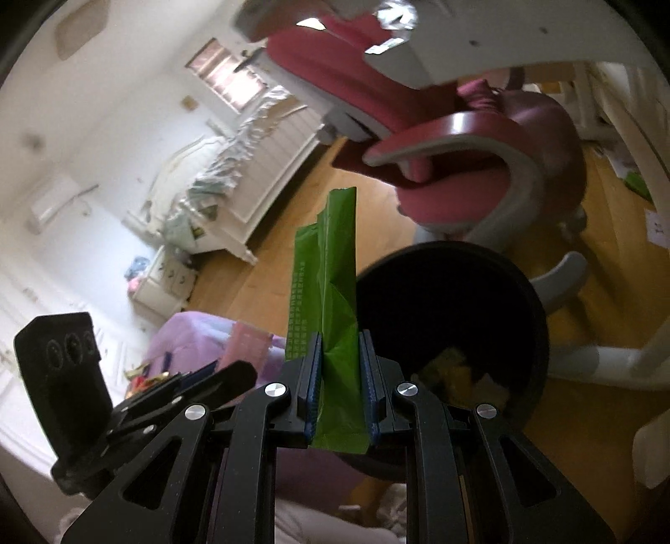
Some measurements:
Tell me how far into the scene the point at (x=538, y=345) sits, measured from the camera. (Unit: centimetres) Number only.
19
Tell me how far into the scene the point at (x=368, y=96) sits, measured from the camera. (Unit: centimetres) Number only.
30
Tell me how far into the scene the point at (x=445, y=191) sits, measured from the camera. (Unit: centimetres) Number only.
41
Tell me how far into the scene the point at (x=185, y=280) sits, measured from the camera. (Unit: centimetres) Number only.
269
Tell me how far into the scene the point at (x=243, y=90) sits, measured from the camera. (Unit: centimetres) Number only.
320
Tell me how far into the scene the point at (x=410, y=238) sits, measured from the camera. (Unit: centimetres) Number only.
103
